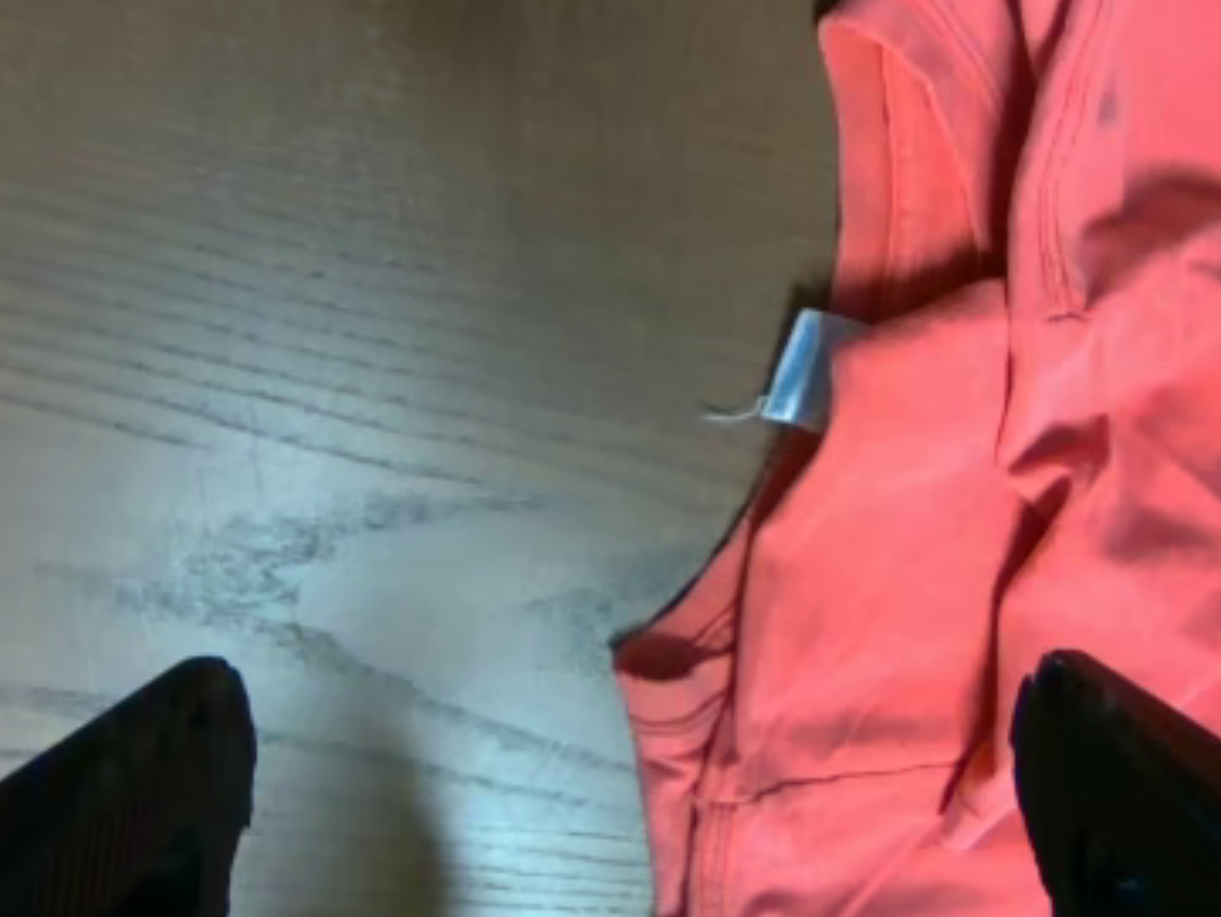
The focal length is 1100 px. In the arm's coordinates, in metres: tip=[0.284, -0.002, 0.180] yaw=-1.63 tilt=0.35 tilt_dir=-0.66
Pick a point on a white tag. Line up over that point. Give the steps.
White tag: at (789, 404)
Going straight down, the gripper lands at: (479, 332)
Gap right in the picture ~ 0.082 m
Gap up in the picture ~ -0.020 m
Picture right, in the arm's axes = (cos(yaw), sin(yaw)) = (cos(-1.63), sin(-1.63)) = (-0.059, -0.998)
Picture up, in the arm's axes = (-sin(yaw), cos(yaw)) = (0.998, -0.059)
Move = gap right * picture right + gap up * picture up = 0.082 * (-0.059, -0.998) + (-0.020) * (0.998, -0.059) = (-0.025, -0.081) m
Goal = tip + move = (0.284, -0.002) + (-0.025, -0.081) = (0.259, -0.083) m
Length of the move = sqrt((-0.025)**2 + (-0.081)**2) = 0.085 m
Lined up before moving (within 0.02 m)? 0.085 >= 0.02, so no
